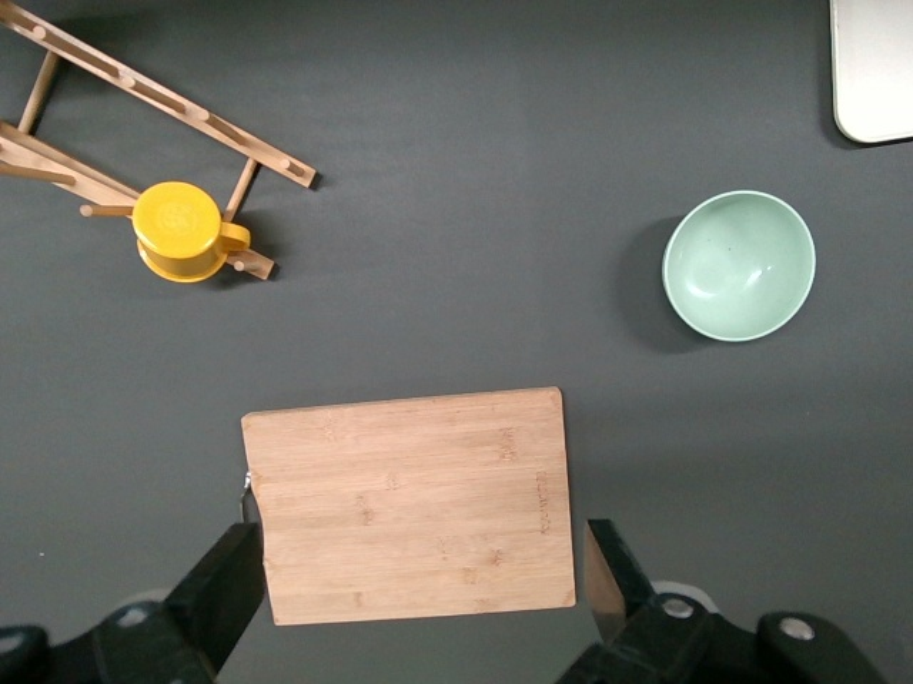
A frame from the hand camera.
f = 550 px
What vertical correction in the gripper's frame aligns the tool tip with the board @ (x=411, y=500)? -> down: 13.2 cm
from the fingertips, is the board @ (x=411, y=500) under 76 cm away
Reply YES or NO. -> YES
